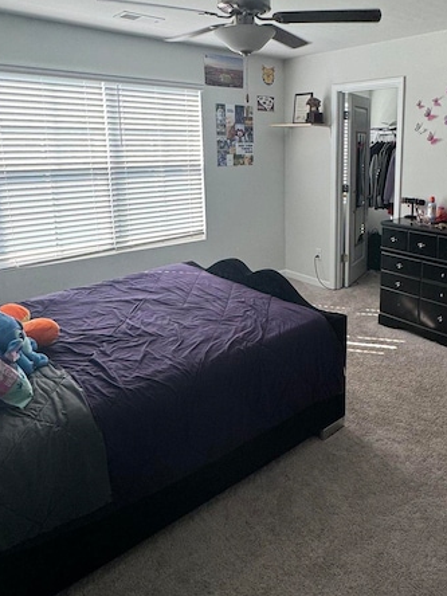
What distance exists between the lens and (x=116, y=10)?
303cm

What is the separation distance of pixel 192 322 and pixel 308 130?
2976mm

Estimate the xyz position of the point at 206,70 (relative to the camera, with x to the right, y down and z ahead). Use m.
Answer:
(-0.16, -2.21, 4.15)

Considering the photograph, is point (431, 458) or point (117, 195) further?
point (117, 195)

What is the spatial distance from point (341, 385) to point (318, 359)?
0.87 feet

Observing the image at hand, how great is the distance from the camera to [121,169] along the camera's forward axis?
4094mm

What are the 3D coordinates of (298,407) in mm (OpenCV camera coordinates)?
(390, 519, 2299)

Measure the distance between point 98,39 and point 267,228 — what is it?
97.2 inches

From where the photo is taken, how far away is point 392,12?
278cm

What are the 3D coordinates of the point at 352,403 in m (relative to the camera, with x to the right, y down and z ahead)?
(0.80, 0.62, 2.78)

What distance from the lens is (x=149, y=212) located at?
4.34 metres

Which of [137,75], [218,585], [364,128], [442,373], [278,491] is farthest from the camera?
[364,128]

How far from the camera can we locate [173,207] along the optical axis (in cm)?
445

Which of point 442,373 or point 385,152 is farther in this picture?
point 385,152

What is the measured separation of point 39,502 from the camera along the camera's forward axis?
5.53 feet

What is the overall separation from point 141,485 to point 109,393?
358 mm

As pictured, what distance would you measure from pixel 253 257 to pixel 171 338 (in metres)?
2.88

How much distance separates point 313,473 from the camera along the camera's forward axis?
2.27 meters

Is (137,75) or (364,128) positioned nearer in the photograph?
(137,75)

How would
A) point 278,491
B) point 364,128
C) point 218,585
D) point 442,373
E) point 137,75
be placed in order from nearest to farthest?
point 218,585 < point 278,491 < point 442,373 < point 137,75 < point 364,128

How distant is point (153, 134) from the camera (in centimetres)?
413

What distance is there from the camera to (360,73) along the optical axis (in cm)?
386

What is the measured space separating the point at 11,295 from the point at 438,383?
126 inches
